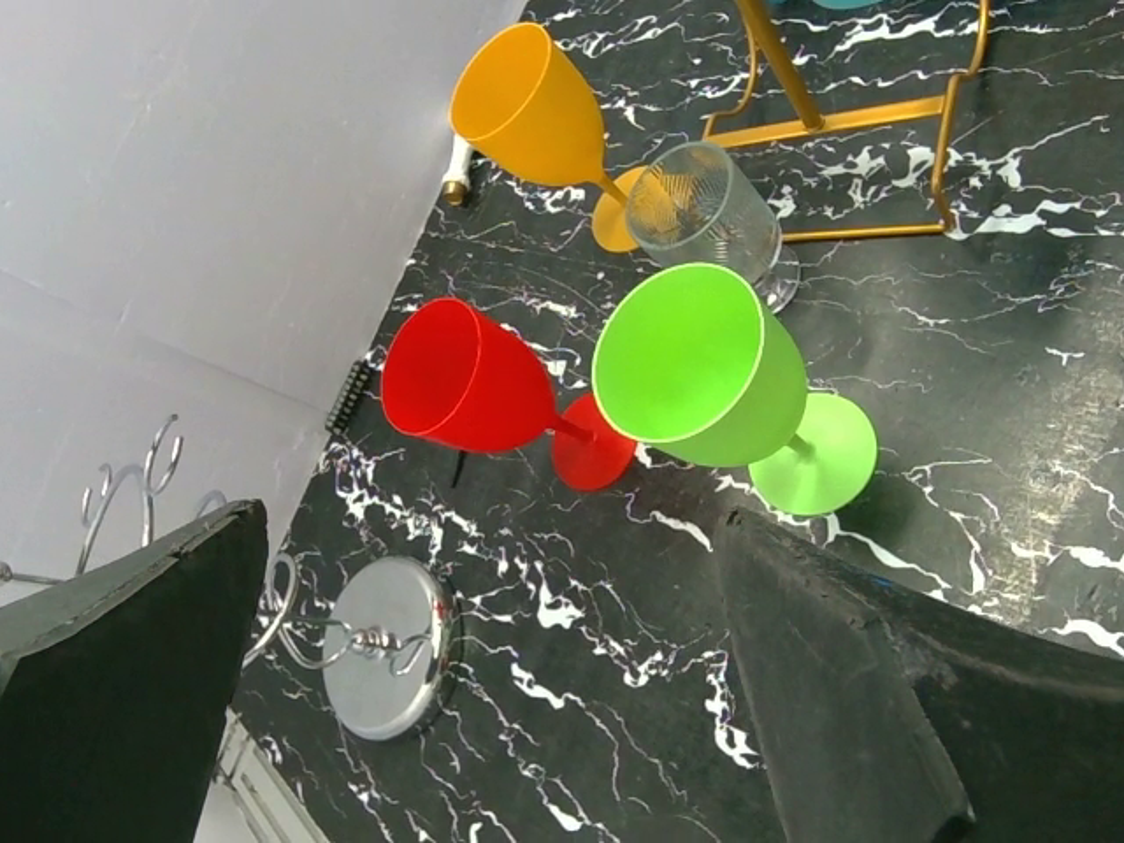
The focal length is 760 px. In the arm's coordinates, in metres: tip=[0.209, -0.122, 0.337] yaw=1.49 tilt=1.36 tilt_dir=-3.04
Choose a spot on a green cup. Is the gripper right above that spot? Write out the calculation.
Green cup: pixel (701, 376)
Where the gripper would land: (902, 668)
Gap right in the picture ≈ -0.042 m
Gap up in the picture ≈ 0.135 m
Picture right, in the arm's axes = (cos(yaw), sin(yaw)) = (cos(1.49), sin(1.49)) = (0.081, 0.997)
Picture up, in the arm's axes = (-sin(yaw), cos(yaw)) = (-0.997, 0.081)
Move = gap right × picture right + gap up × picture up = -0.042 × (0.081, 0.997) + 0.135 × (-0.997, 0.081) = (-0.138, -0.031) m
New position = tip + move = (0.209, -0.122) + (-0.138, -0.031) = (0.071, -0.153) m
Length of the move = √((-0.138)² + (-0.031)²) = 0.141 m
Lined up (within 0.02 m)? 0.141 ≥ 0.02, so no
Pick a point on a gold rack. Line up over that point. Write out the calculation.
Gold rack: pixel (933, 106)
Where the gripper would land: (902, 668)
Gap right in the picture ≈ 0.084 m
Gap up in the picture ≈ 0.284 m
Picture right, in the arm's axes = (cos(yaw), sin(yaw)) = (cos(1.49), sin(1.49)) = (0.081, 0.997)
Picture up, in the arm's axes = (-sin(yaw), cos(yaw)) = (-0.997, 0.081)
Move = gap right × picture right + gap up × picture up = 0.084 × (0.081, 0.997) + 0.284 × (-0.997, 0.081) = (-0.276, 0.107) m
New position = tip + move = (0.209, -0.122) + (-0.276, 0.107) = (-0.067, -0.015) m
Length of the move = √((-0.276)² + 0.107²) = 0.296 m
Already lined up (within 0.02 m)? 0.296 ≥ 0.02, so no
